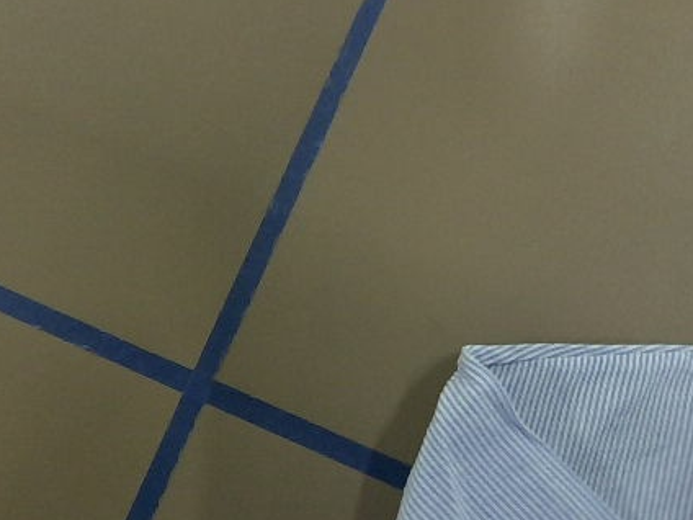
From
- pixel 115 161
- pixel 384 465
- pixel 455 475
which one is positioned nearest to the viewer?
pixel 455 475

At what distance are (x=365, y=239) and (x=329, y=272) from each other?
0.069ft

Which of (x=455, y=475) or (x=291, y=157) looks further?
(x=291, y=157)

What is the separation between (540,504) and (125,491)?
16.0 cm

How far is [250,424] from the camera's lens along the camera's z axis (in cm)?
30.7

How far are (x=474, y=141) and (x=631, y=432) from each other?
0.137 m

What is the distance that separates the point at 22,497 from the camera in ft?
0.969

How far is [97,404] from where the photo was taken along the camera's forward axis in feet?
1.000

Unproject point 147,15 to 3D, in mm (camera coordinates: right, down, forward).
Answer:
(-91, -112, 343)

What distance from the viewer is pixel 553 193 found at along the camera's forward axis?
0.335 meters

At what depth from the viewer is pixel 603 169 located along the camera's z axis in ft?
1.111

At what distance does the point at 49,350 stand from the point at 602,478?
0.229 metres

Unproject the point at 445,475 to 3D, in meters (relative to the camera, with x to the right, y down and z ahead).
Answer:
(0.036, 0.079, 0.284)

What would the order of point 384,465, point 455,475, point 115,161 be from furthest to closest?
point 115,161
point 384,465
point 455,475

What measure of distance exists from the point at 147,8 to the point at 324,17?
8.1 cm

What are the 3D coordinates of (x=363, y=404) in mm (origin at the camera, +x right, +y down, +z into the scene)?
(7, 59, 311)

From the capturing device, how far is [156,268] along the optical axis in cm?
31.8

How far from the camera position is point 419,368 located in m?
0.316

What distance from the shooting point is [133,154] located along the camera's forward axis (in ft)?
1.076

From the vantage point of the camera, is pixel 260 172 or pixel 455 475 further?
pixel 260 172

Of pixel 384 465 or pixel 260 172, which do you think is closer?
pixel 384 465

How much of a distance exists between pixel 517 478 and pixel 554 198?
0.119m

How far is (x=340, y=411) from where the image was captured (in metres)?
0.310
